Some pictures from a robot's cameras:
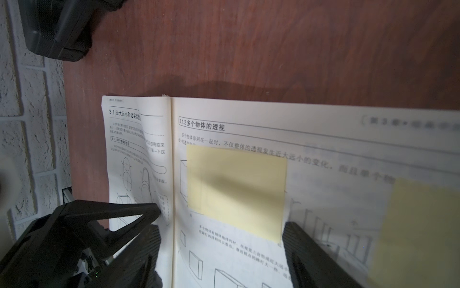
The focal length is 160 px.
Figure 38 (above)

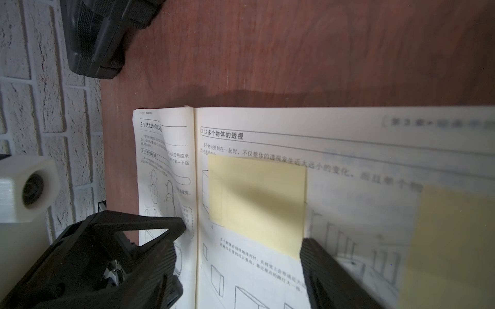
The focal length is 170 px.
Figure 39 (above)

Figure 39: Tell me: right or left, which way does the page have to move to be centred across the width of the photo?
Left.
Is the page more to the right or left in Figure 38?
Left.
